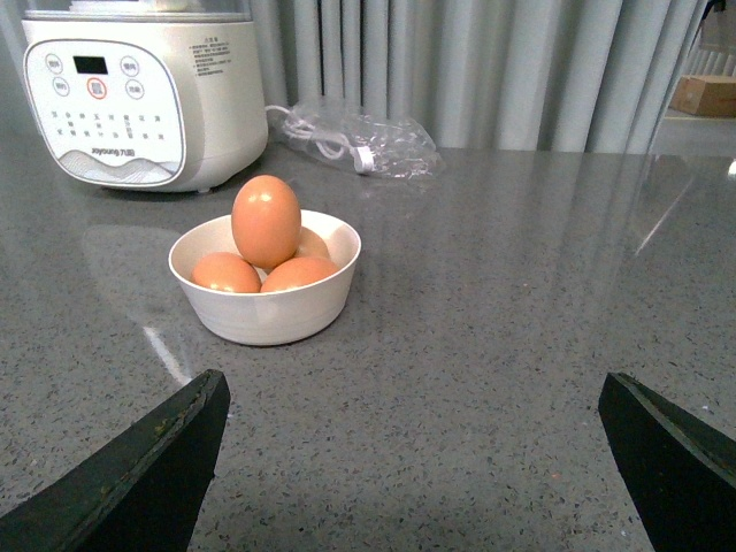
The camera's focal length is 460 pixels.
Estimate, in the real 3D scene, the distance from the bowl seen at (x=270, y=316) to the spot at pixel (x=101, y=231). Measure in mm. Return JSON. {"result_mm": 255}
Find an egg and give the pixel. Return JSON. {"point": [266, 220]}
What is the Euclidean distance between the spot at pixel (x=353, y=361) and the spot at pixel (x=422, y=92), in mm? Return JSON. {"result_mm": 529}
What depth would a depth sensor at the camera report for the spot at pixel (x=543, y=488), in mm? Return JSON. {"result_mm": 198}
